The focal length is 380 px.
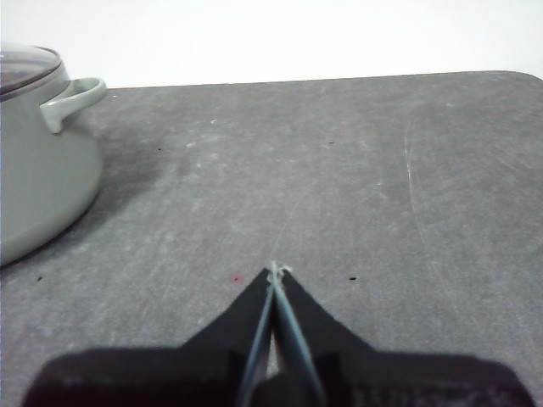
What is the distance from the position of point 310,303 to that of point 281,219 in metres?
0.25

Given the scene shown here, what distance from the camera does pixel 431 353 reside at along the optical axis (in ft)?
0.77

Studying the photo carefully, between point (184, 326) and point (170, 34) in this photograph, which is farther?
point (170, 34)

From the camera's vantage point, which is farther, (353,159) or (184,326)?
(353,159)

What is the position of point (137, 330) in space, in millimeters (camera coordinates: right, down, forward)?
(-95, 86, 259)

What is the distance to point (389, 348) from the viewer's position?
0.24 meters

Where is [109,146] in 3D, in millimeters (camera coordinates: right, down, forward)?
(-226, -75, 513)

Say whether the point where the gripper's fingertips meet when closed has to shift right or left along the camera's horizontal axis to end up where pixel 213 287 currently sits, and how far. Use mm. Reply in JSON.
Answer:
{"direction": "left", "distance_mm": 49}

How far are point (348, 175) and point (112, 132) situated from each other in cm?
35.1

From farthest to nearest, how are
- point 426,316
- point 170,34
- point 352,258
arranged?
1. point 170,34
2. point 352,258
3. point 426,316

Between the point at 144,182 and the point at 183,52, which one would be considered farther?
the point at 183,52

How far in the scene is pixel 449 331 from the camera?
245mm

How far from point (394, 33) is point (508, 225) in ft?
1.49

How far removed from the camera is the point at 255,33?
67.4 cm

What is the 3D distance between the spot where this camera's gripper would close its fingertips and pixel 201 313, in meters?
0.15

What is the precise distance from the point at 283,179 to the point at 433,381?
1.206 ft

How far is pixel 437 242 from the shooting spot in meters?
0.32

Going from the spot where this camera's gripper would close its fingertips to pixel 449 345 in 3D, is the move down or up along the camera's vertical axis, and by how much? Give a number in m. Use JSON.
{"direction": "down", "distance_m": 0.062}

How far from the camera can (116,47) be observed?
697 millimetres

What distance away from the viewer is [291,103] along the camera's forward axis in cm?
61.7

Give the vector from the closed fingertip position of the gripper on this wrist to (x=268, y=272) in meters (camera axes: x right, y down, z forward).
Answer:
(-0.003, -0.003, -0.011)

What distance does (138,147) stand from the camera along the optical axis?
1.650ft

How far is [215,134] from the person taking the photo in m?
0.53

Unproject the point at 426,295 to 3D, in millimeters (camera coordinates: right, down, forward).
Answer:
(104, 66, 271)

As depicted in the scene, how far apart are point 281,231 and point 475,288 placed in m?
0.16

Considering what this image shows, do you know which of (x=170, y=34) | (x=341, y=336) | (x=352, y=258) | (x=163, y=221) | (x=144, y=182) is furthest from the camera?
(x=170, y=34)

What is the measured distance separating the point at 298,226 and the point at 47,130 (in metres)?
0.22
